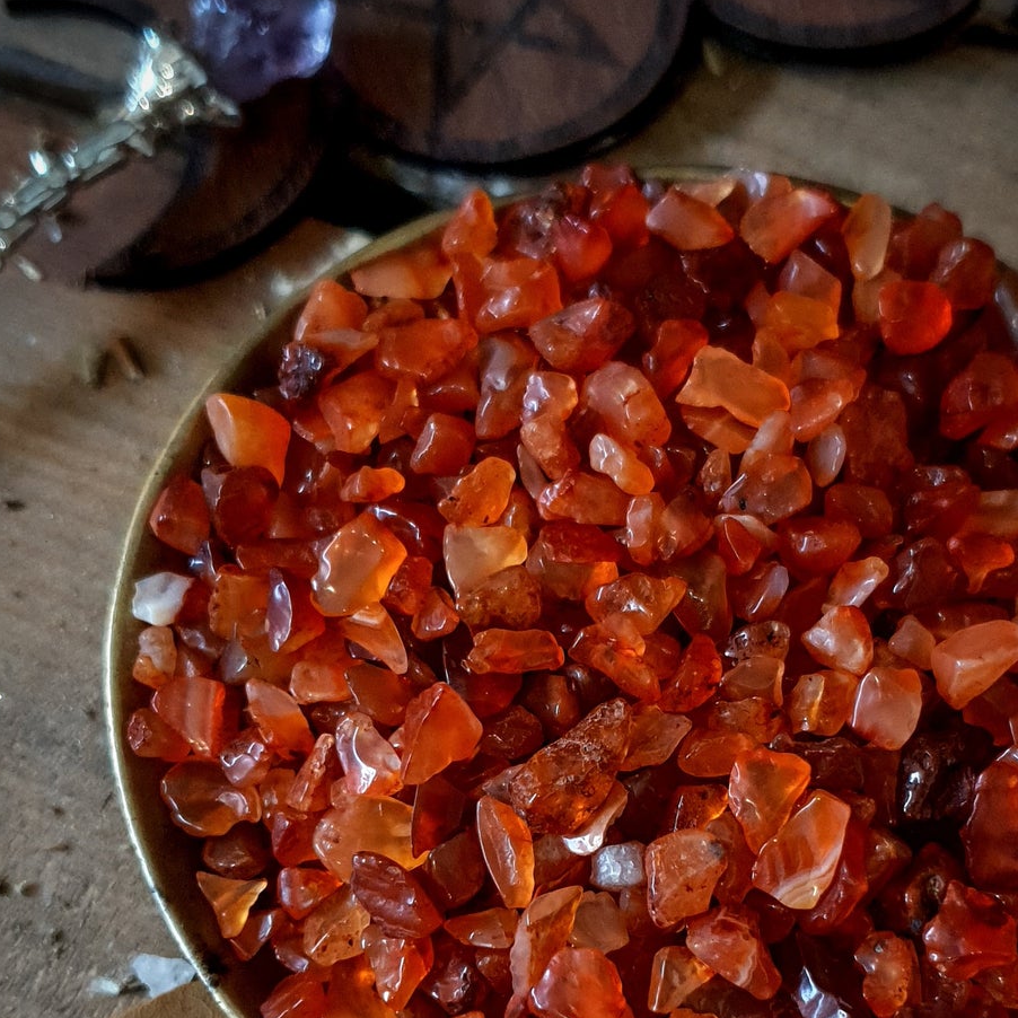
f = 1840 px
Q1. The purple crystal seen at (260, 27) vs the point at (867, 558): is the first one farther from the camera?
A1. Yes

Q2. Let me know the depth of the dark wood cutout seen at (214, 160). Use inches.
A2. About 6.1 in

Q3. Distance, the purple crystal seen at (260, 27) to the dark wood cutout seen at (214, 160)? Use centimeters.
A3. About 1.1 cm

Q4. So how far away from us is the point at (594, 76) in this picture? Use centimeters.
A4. About 15.6 cm

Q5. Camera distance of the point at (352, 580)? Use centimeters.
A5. About 12.5 cm

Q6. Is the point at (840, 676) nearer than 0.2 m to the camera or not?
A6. Yes

